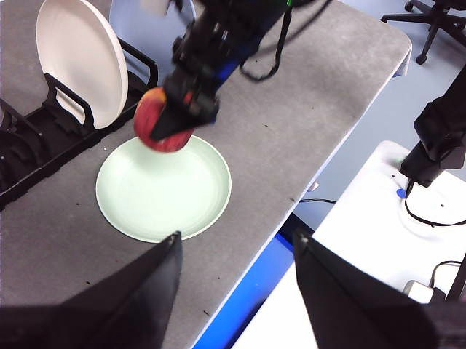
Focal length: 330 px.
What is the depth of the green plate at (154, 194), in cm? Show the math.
True span ≈ 19.6 cm
Opposite edges: (96, 191), (230, 187)
Apparent span = √((230 - 96)² + (191 - 187)²) = 134 px
Depth = focal length · true span / apparent span = 330 · 19.6 / 134 = 48.3 cm
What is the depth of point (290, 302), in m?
0.465
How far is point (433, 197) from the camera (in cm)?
57.7
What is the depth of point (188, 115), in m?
0.368
